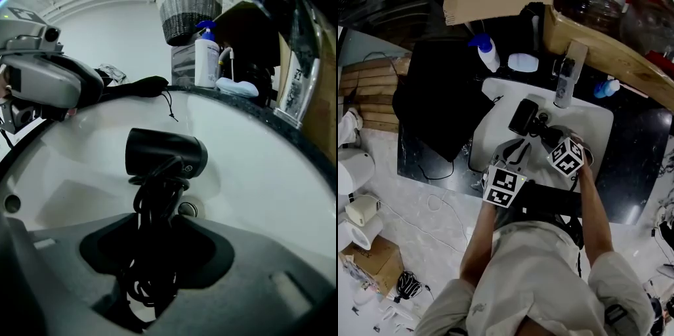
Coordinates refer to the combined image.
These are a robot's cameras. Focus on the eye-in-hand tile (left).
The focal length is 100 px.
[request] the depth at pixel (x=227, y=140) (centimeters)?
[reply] around 15.1 centimeters
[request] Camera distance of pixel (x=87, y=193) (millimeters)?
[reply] around 173 millimeters
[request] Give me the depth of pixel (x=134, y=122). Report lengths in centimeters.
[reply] around 21.1 centimeters
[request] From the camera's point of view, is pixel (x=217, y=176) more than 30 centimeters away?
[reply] no
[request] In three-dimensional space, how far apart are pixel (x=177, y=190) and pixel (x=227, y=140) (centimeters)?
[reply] around 12.0 centimeters
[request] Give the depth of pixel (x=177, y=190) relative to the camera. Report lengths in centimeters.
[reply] around 11.0 centimeters
